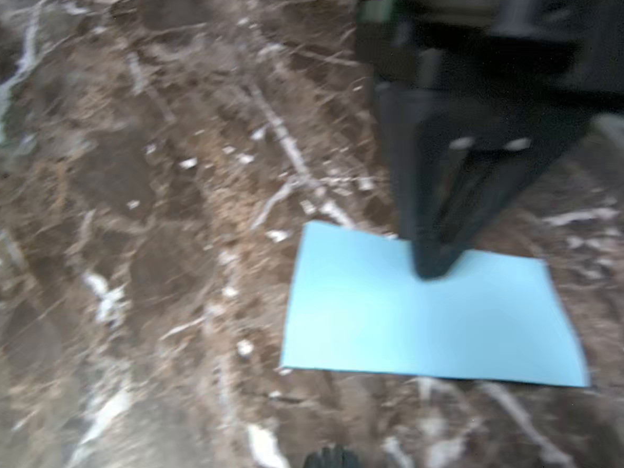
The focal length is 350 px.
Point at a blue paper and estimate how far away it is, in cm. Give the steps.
Pixel: (480, 323)
Endpoints: (291, 294), (564, 312)
Span in the image = sqrt((564 - 291)^2 + (312 - 294)^2) = 274 px
Physical span ≈ 12.3 cm
Depth = focal length * physical span / span in the image = 350 * 12.3 / 274 = 15.7 cm
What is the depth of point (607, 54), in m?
0.07
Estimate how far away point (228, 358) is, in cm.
14.5
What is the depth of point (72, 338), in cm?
14.8
